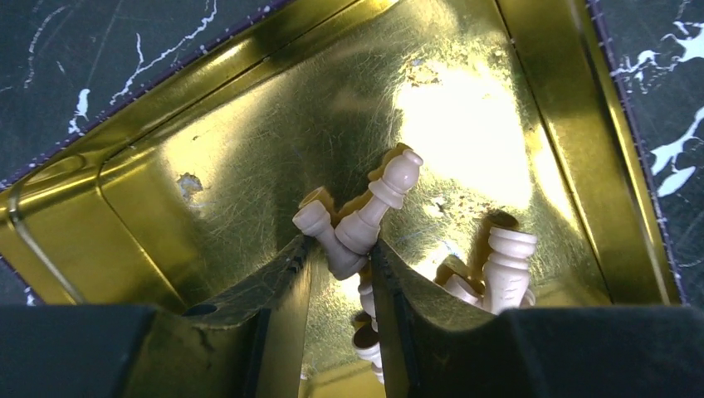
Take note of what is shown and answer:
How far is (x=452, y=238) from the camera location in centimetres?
14.6

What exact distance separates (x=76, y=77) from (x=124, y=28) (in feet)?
0.095

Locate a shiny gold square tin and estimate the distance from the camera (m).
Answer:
[249, 149], 0.140 m

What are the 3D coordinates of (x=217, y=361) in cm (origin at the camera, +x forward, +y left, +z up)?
(4.9, 1.8, -2.2)

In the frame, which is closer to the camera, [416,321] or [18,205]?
[416,321]

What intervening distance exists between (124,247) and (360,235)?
9.9 centimetres

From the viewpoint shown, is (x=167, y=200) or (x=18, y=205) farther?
(x=167, y=200)

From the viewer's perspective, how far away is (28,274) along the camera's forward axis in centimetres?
10.9

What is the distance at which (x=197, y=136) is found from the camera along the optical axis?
139 millimetres

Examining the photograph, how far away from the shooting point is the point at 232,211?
0.489ft

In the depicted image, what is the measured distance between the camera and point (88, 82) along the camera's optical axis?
14.0 centimetres

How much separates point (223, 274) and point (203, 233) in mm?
20

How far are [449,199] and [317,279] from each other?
0.213ft

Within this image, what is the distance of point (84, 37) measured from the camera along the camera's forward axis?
5.32 inches

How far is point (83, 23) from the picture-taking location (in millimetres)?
134

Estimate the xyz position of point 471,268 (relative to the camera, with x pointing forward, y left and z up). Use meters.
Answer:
(0.149, -0.053, -0.027)

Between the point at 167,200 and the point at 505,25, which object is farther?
the point at 167,200

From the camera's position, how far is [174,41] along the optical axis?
13.2 centimetres
